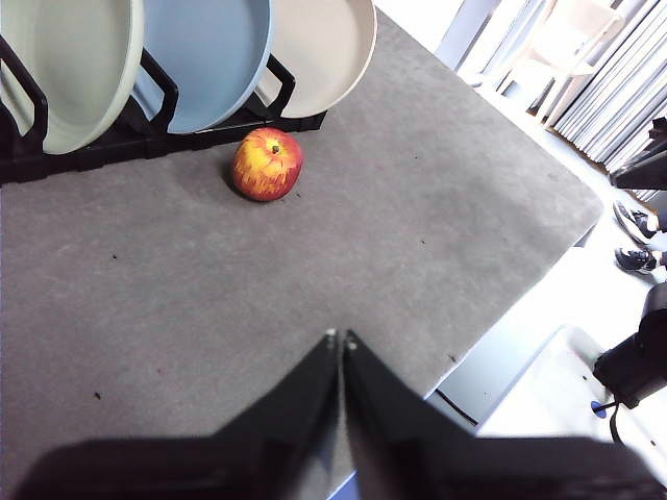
Query: From the camera's view, to reach the plate at (79, 47), which way must the apple at (269, 156) travel horizontally?
Result: left
Query: To put the plate at (79, 47) at the apple at (269, 156), which way in the frame must it move? Answer with up or down.
Result: down
Query: I need the apple at (269, 156) at the rack at (136, 135). Do I move it left or right in the picture?
Result: left
Query: If the gripper fingers can only open to 30 mm, is the apple at (269, 156) too wide to fit between them? Yes or no?
Result: yes
Query: relative to the rack at (136, 135), is the plate at (79, 47) down or up in the photo
Result: up
